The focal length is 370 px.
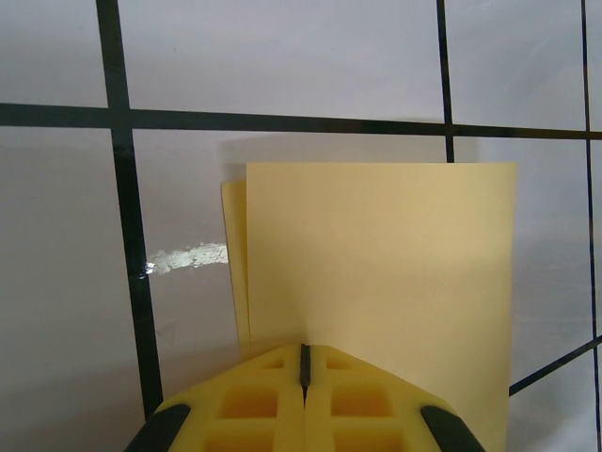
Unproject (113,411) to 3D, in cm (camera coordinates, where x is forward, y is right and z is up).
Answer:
(7.4, -3.8, -3.7)

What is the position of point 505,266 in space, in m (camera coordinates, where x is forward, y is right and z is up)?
(0.141, 0.079, -0.015)

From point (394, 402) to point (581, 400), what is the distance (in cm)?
16.7

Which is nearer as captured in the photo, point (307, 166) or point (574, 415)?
point (307, 166)

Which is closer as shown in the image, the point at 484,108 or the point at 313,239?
the point at 313,239

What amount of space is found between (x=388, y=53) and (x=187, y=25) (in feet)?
0.195

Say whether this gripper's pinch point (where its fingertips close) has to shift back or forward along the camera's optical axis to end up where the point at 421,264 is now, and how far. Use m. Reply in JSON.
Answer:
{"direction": "forward", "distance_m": 0.023}

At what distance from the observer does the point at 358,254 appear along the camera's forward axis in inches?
4.10

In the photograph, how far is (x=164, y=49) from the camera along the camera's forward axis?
78mm

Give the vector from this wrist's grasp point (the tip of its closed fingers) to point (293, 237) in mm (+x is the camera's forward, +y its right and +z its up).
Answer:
(1, -3, 32)

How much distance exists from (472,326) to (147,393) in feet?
0.351

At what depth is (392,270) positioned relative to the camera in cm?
11.1

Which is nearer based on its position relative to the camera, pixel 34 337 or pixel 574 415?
pixel 34 337

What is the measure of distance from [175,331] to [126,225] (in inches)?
0.98

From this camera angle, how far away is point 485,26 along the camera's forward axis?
13.3cm

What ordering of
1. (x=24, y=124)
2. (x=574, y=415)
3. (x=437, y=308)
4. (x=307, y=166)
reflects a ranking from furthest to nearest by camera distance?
(x=574, y=415) → (x=437, y=308) → (x=307, y=166) → (x=24, y=124)

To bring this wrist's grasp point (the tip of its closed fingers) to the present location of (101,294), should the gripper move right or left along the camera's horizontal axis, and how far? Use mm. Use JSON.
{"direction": "left", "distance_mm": 41}

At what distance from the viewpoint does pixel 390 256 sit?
0.110 metres

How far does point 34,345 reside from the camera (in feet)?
0.222

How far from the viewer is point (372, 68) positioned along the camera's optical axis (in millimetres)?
107

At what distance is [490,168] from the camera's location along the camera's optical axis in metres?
0.134

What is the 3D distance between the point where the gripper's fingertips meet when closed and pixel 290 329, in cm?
0.9

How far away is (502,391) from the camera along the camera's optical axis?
0.463 feet

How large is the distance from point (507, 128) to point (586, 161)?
0.212 ft

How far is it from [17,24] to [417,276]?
0.113m

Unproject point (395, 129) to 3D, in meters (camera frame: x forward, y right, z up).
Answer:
(0.112, 0.029, 0.030)

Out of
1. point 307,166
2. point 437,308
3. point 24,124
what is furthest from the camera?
point 437,308
